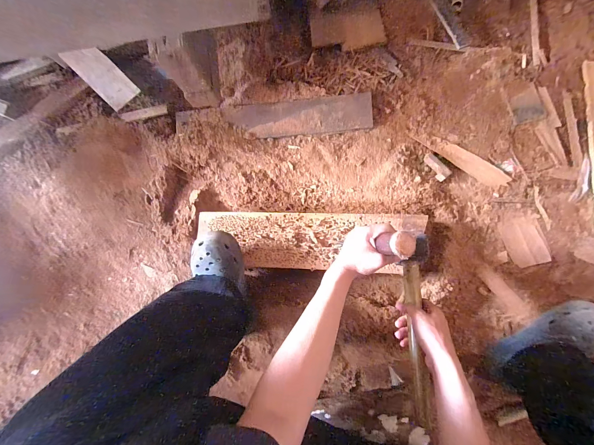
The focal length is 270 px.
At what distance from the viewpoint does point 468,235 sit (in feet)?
2.06

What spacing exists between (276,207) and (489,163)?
20.26 inches

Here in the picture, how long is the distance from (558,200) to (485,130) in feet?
0.74

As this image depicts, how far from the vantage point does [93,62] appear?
715 millimetres

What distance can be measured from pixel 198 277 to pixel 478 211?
63.8cm

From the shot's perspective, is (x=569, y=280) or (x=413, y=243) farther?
(x=569, y=280)

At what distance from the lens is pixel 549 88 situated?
2.137 ft

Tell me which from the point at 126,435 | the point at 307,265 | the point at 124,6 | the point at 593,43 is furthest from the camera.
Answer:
the point at 593,43

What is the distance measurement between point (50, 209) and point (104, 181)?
15.6 cm

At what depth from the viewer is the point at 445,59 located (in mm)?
688

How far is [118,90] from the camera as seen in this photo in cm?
68.6

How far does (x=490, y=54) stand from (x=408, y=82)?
0.715 ft

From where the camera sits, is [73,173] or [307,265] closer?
[307,265]

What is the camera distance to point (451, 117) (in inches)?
26.43

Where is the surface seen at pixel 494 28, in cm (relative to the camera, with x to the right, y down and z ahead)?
(50.7, -50.1, 69.5)

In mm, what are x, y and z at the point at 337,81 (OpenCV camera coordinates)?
(101, -353, 678)

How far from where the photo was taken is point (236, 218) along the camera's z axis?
2.023 feet

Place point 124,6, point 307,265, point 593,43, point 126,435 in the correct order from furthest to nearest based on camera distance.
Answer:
point 593,43 → point 307,265 → point 124,6 → point 126,435

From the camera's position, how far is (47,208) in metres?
0.72

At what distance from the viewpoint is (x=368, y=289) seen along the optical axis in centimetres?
62.8

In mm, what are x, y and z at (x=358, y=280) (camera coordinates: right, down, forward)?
(144, 136, 640)

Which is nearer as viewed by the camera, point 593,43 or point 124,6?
point 124,6

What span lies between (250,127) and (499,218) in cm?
62.4
